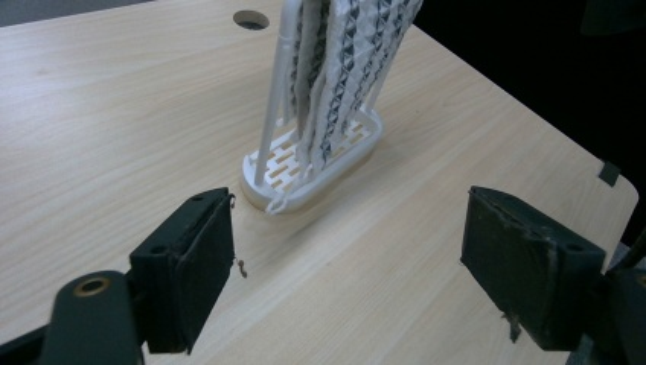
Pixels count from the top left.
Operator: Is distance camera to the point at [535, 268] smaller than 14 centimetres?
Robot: yes
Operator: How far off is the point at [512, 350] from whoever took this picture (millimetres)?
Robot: around 269 millimetres
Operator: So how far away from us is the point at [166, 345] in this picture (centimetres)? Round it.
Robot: around 7 centimetres
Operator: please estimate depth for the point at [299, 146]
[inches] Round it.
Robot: around 9 inches
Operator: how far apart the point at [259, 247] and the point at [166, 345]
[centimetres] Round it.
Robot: around 20 centimetres
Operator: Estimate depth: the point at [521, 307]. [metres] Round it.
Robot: around 0.07 metres
